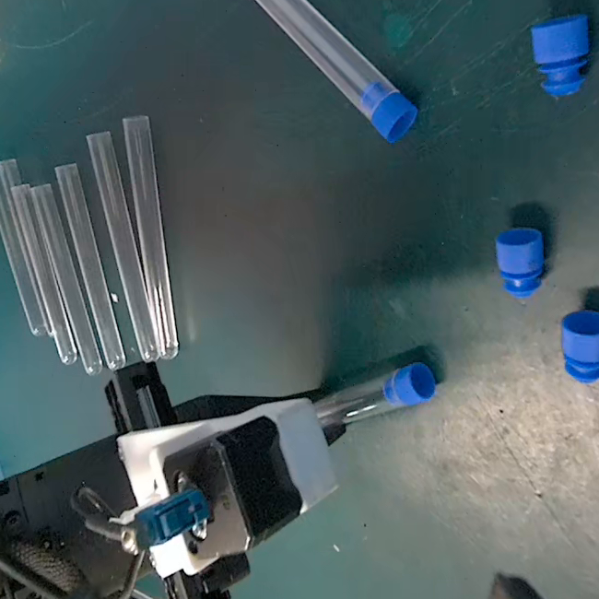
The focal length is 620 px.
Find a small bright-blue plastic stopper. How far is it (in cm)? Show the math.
Pixel: (588, 329)
Opposite edges: (588, 311), (588, 383)
Span in the image = 383 - 311 = 72 px
Actual span ≈ 2.3 cm
Distance from the camera = focal length × actual span / span in the image = 620 × 2.3 / 72 = 19.8 cm
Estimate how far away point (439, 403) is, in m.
0.269
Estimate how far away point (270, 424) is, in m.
0.200
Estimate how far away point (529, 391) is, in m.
0.237
